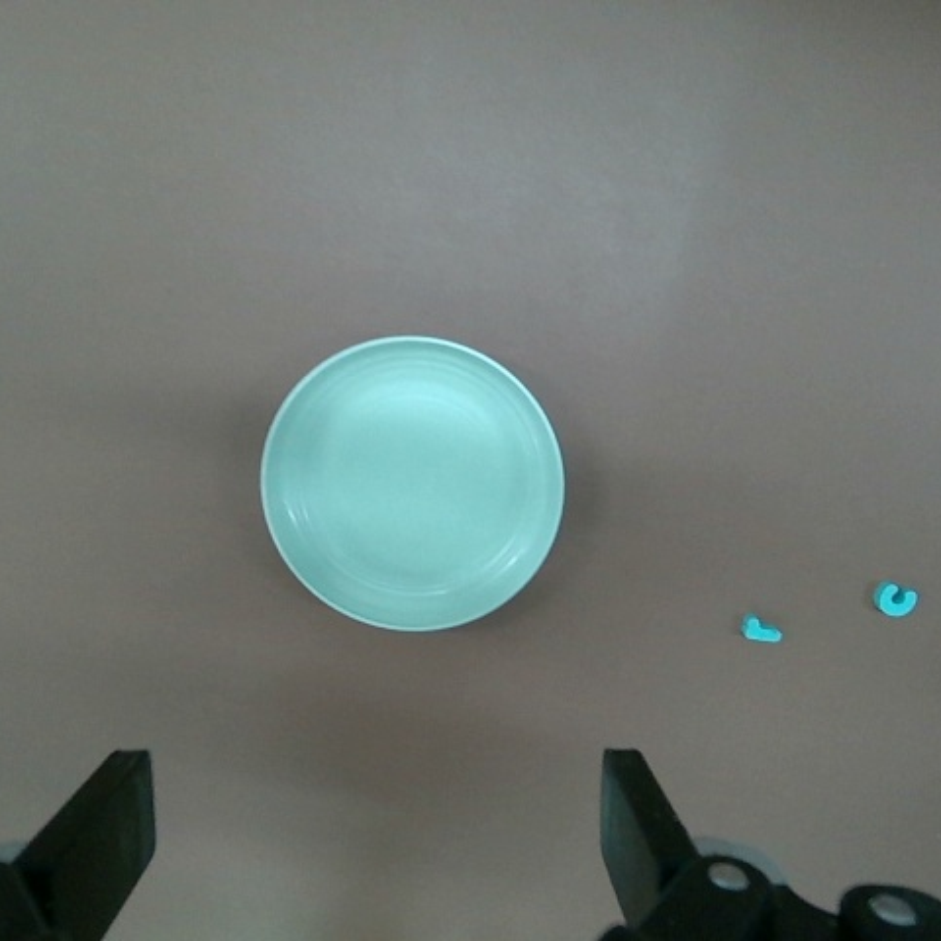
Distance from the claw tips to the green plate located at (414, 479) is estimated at 14.1 in.
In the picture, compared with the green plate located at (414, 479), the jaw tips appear lower.
